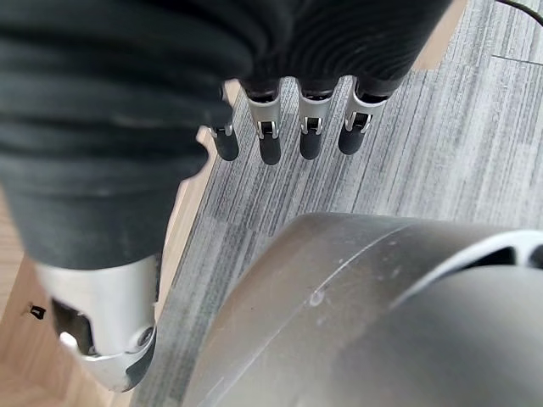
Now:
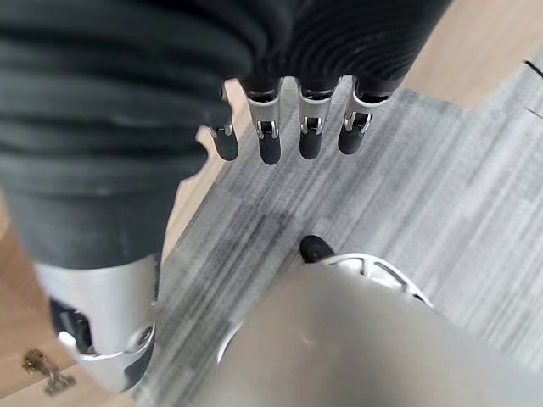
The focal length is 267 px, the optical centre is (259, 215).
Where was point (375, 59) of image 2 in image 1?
on the gripper
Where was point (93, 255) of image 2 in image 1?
on the gripper
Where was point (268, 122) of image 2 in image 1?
on the gripper
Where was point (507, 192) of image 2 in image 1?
[501, 141]
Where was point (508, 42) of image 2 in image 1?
out of view
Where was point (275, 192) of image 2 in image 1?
[259, 202]
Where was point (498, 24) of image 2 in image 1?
out of view
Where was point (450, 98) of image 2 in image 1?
hidden
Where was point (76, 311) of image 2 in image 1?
on the gripper
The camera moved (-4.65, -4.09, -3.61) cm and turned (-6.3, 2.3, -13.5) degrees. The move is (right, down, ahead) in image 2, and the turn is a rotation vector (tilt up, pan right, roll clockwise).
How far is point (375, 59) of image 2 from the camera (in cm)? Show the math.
In image 1: it moves with the camera, so can't triangulate
Depth ≈ 7.4 cm
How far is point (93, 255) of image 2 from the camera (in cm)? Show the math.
In image 1: it moves with the camera, so can't triangulate
Depth ≈ 6.7 cm
